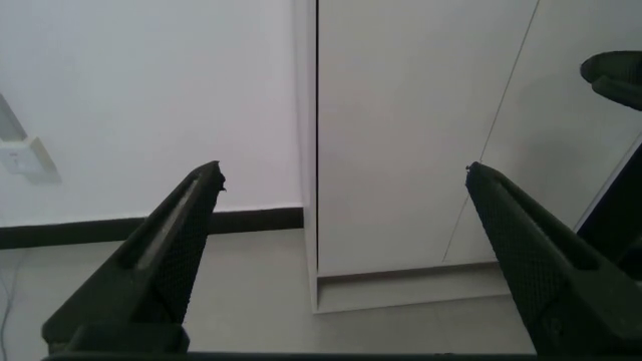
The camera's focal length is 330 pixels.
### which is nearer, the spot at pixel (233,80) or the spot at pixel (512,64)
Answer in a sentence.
Of the spot at pixel (233,80) and the spot at pixel (512,64), the shallower in depth is the spot at pixel (512,64).

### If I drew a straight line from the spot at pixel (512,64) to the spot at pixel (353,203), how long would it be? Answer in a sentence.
The distance separating the spot at pixel (512,64) and the spot at pixel (353,203) is roughly 0.252 m.

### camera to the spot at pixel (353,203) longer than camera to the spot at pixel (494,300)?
No

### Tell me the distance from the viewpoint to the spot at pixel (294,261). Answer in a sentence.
The distance from the camera to the spot at pixel (294,261) is 0.720 m.

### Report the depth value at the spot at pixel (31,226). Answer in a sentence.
In camera coordinates, the spot at pixel (31,226) has a depth of 0.706 m.

